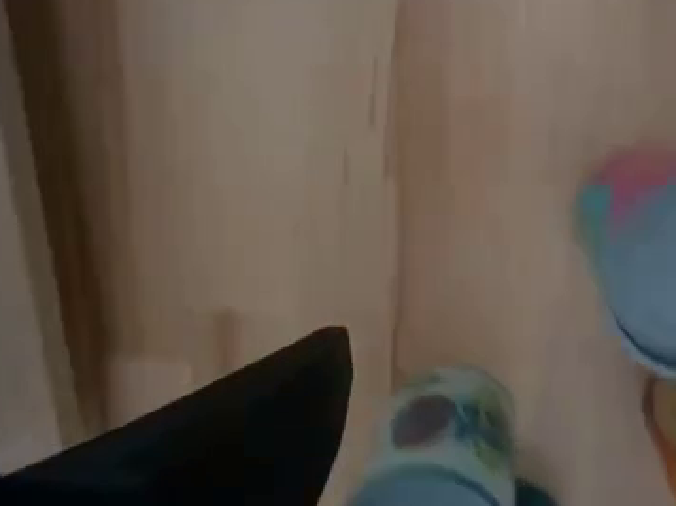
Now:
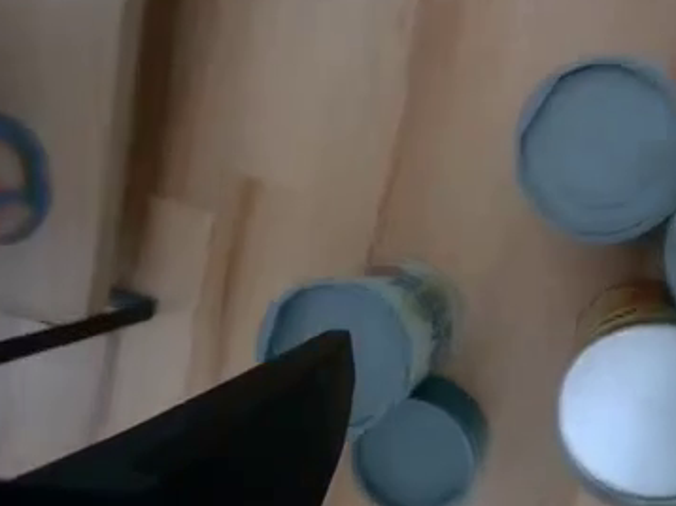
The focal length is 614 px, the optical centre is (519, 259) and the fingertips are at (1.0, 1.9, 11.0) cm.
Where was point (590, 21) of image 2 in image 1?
[610, 75]
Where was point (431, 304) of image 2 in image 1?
[498, 435]
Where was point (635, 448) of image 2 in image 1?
out of view
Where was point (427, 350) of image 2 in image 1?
[510, 490]
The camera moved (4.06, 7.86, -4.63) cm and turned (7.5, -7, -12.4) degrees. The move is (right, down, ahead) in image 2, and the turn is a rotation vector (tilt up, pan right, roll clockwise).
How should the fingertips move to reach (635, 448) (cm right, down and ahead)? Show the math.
Same point in image 1: out of view, so can't triangulate
Depth ≈ 20.1 cm
Right of the camera = (x - centre x) · depth / focal length = (635 - 519) · 20.1 / 614 = 3.8 cm
Down from the camera = (y - centre y) · depth / focal length = (448 - 259) · 20.1 / 614 = 6.2 cm
From the fingertips = (right, down, depth) - fingertips = (3.8, 6.2, 20.1) - (1.0, 1.9, 11.0) = (2.8, 4.3, 9.1) cm
Is that point where the fingertips would close? no
